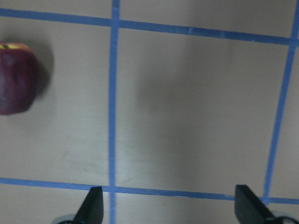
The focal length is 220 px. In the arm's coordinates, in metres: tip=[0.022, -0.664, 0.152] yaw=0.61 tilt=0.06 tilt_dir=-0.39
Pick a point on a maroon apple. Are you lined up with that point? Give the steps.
Maroon apple: pixel (16, 77)
Where the gripper would land: (156, 134)
Gap right in the image ≈ -0.157 m
Gap up in the image ≈ 0.085 m
Image right, in the arm's axes = (cos(yaw), sin(yaw)) = (cos(0.61), sin(0.61)) = (0.820, 0.573)
Image up, in the arm's axes = (-sin(yaw), cos(yaw)) = (-0.573, 0.820)
Move = gap right × image right + gap up × image up = -0.157 × (0.820, 0.573) + 0.085 × (-0.573, 0.820) = (-0.177, -0.020) m
Target = tip + move = (0.022, -0.664) + (-0.177, -0.020) = (-0.155, -0.684) m
Distance to move = √((-0.177)² + (-0.020)²) = 0.178 m
Lined up (within 0.02 m)? 0.178 ≥ 0.02, so no
